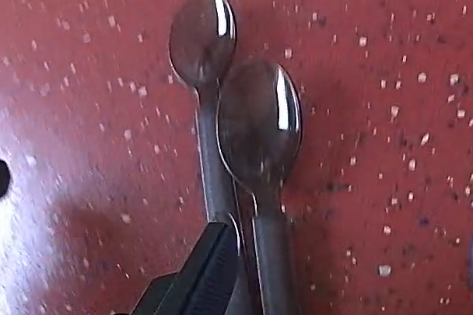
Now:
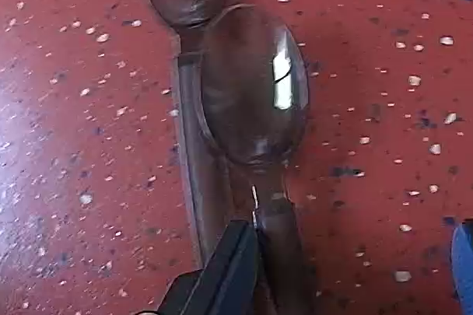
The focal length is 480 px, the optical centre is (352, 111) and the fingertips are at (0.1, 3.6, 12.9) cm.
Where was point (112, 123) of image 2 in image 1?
[149, 158]
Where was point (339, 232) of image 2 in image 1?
[331, 235]
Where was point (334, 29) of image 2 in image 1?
[328, 75]
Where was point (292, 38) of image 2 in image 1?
[289, 80]
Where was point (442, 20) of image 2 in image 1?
[418, 60]
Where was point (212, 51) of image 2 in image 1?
[227, 97]
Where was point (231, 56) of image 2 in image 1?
[241, 100]
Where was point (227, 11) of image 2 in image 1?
[241, 65]
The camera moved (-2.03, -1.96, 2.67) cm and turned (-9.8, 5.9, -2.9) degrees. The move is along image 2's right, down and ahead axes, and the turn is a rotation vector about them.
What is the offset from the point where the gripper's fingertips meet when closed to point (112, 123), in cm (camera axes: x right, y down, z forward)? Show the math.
In image 1: (149, 158)
Lens distortion: large, but it mostly cancels out here
Without the rotation = (149, 158) rotated by (9.8, -5.9, 2.9) degrees = (88, 64)
Disparity in y = 64 - 123 = -59 px
Pixels from centre = 64 - 111 = -47 px
Depth = (focal length * move down - pixels from centre * move ahead) / disparity = (480 * (-1.96) - (-47) * 2.67) / (-59) = (-940.8 - (-125.49)) / (-59) = -815.31 / (-59) = 13.8 cm
Right of the camera: about -7.6 cm
Down from the camera: about 0.4 cm
From the fingertips = (right, down, depth) - fingertips = (-7.6, 0.4, 13.8) - (0.1, 3.6, 12.9) = (-7.7, -3.2, 0.9) cm
Is that point where the fingertips would close? no
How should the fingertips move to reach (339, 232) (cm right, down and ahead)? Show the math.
In image 1: (331, 235)
Lens distortion: small
Without the rotation = (331, 235) rotated by (9.8, -5.9, 2.9) degrees = (278, 149)
Disparity in y = 149 - 232 = -83 px
Pixels from centre = 149 - 111 = 38 px
Depth = (focal length * move down - pixels from centre * move ahead) / disparity = (480 * (-1.96) - 38 * 2.67) / (-83) = (-940.8 - 101.46) / (-83) = -1042.26 / (-83) = 12.6 cm
Right of the camera = (x - centre x) * depth / focal length = (339 - 352) * 12.6 / 480 = -0.3 cm
Down from the camera = (y - centre y) * depth / focal length = (232 - 111) * 12.6 / 480 = 3.2 cm
From the fingertips = (right, down, depth) - fingertips = (-0.3, 3.2, 12.6) - (0.1, 3.6, 12.9) = (-0.4, -0.4, -0.3) cm
Is that point where the fingertips would close? yes
